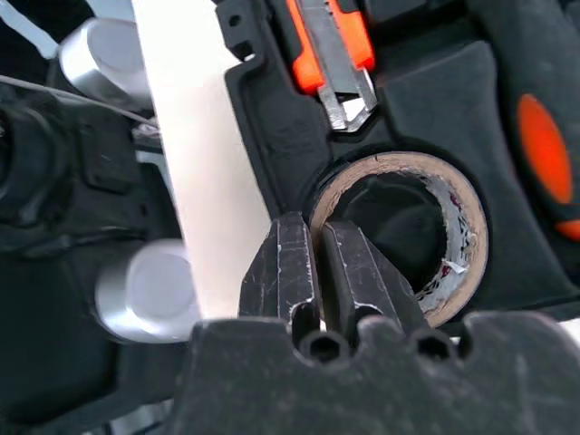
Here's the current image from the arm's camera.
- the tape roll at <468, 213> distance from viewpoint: 10 centimetres
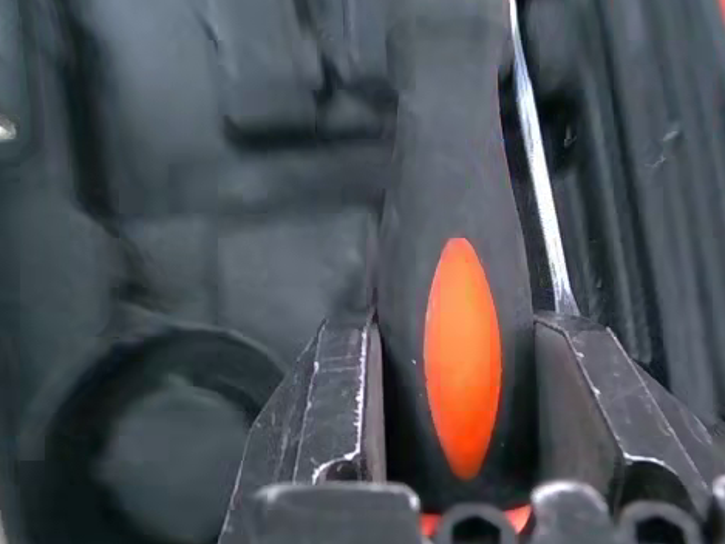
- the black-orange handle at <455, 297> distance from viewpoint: 8 centimetres
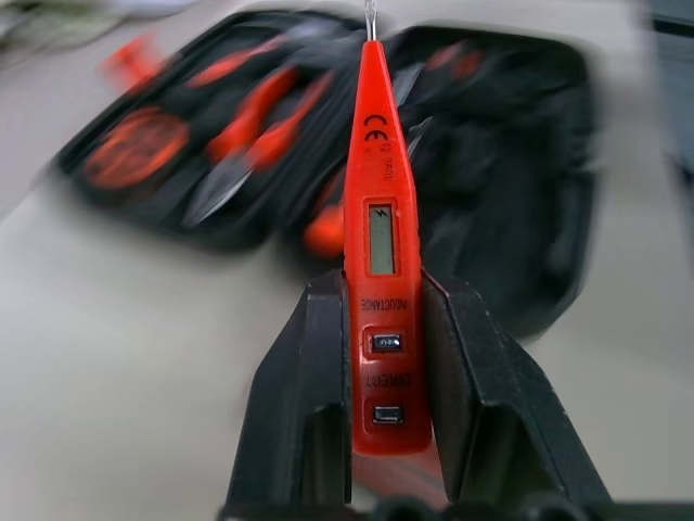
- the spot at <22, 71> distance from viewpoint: 34 centimetres
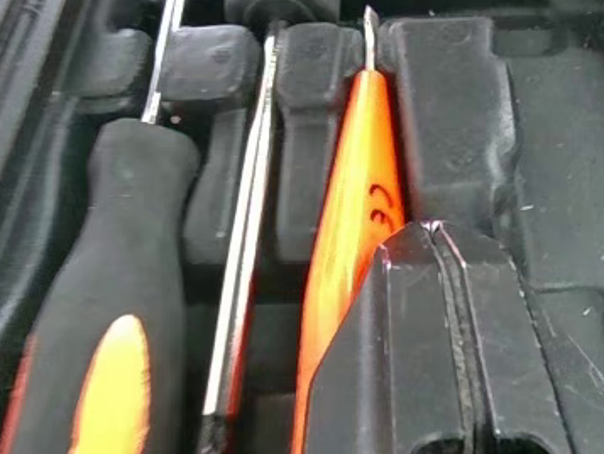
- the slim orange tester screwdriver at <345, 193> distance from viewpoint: 11 centimetres
